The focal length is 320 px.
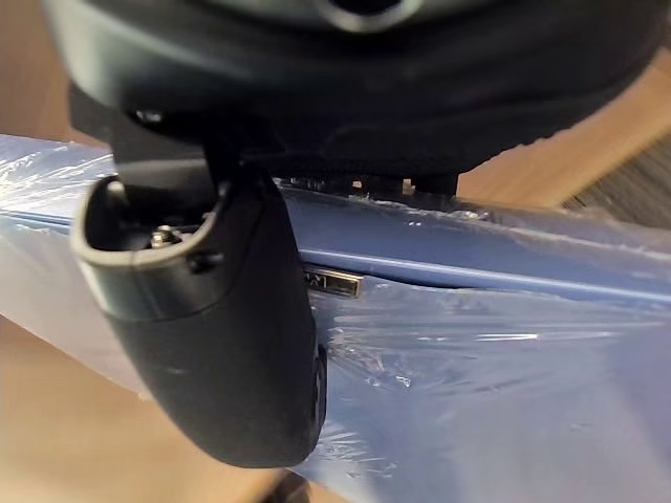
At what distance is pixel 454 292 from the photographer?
0.076m

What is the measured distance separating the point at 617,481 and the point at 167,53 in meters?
0.188

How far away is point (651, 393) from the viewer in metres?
0.086

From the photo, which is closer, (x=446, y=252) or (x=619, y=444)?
(x=446, y=252)

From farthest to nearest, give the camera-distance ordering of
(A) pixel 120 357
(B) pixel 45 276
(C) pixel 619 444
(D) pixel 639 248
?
(A) pixel 120 357, (B) pixel 45 276, (C) pixel 619 444, (D) pixel 639 248

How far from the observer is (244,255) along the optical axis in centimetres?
5.3

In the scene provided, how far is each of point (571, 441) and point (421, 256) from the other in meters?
0.092

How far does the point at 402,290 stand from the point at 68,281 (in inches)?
5.35

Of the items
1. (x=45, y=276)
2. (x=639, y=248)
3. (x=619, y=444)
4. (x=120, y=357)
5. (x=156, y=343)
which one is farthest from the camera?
(x=120, y=357)

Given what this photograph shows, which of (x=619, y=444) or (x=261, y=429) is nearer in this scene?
(x=261, y=429)

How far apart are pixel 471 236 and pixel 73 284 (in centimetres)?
15.1

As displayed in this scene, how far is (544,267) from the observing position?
0.073 metres

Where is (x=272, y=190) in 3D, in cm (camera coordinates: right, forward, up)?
(-1.4, 6.3, 1.3)

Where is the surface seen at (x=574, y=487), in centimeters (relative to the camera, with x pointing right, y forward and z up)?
(9.4, 12.6, -9.5)

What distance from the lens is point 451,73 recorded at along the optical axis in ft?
0.140

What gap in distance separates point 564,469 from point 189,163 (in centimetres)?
16.0

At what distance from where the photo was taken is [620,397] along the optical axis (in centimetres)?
8.9

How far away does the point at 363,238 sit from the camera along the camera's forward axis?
0.077 m

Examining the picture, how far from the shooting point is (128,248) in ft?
0.169

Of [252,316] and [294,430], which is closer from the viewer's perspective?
[252,316]

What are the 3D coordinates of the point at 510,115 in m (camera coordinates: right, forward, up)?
(0.027, 0.050, 0.022)

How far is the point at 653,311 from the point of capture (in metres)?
0.070

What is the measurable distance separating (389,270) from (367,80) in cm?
4.3
